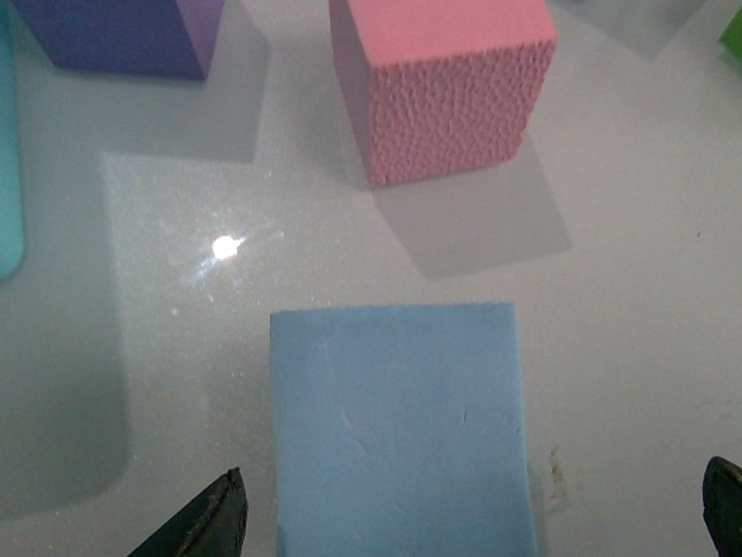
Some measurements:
- TCP approach distance the block at pixel [401, 438]: 0.019 meters
- left or right from the gripper to the block at pixel [401, 438]: left
